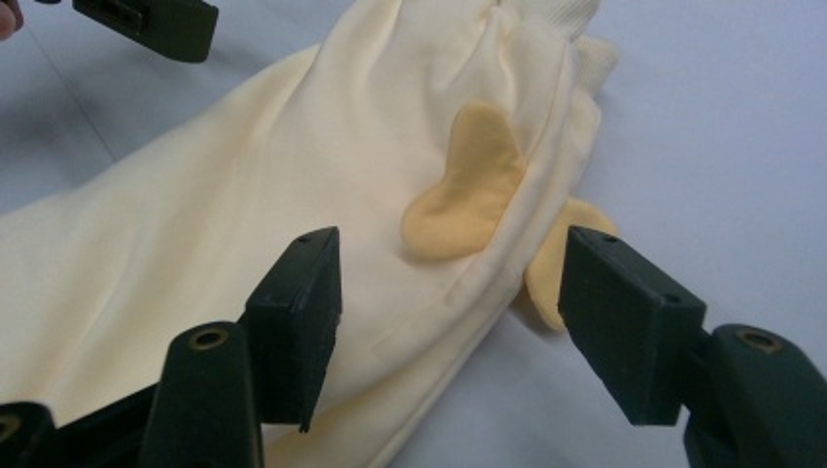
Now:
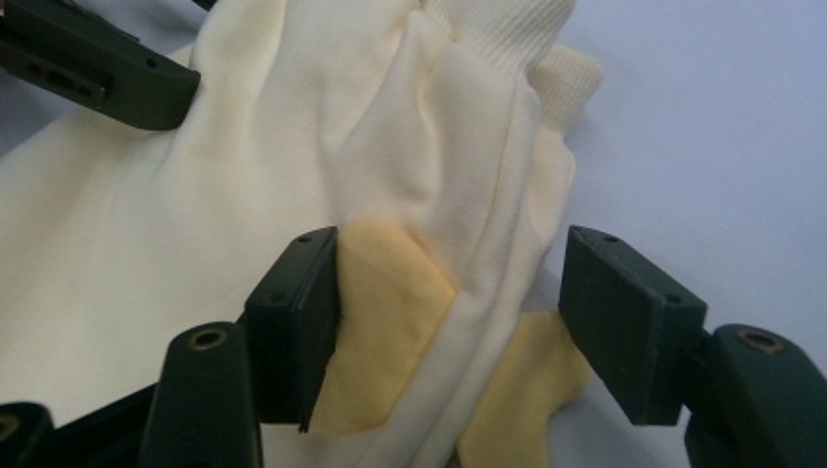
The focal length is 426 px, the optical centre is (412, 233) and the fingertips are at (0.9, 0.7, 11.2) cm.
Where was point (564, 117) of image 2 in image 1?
[592, 84]
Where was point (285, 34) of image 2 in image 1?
[398, 23]
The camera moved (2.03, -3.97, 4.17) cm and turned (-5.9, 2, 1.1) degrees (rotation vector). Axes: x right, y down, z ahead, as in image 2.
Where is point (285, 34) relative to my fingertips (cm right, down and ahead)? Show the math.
Match in image 1: (398, 23)
Lens distortion: small
With the camera's turn undone = (398, 23) rotated by (5.9, -2, -1.1) degrees = (377, -35)
Disparity in x = 377 - 285 = 92 px
Pixels from centre = 377 - 412 = -35 px
Depth = (focal length · move right - pixels from centre · move ahead) / disparity = (426 · 2.03 - (-35) · 4.17) / 92 = (864.78 - (-145.95)) / 92 = 1010.73 / 92 = 11.0 cm
Right of the camera = (x - centre x) · depth / focal length = (285 - 412) · 11.0 / 426 = -3.3 cm
Down from the camera = (y - centre y) · depth / focal length = (34 - 233) · 11.0 / 426 = -5.1 cm
From the fingertips = (right, down, depth) - fingertips = (-3.3, -5.1, 11.0) - (0.9, 0.7, 11.2) = (-4.2, -5.8, -0.2) cm
Would the fingertips close on that exact spot? no
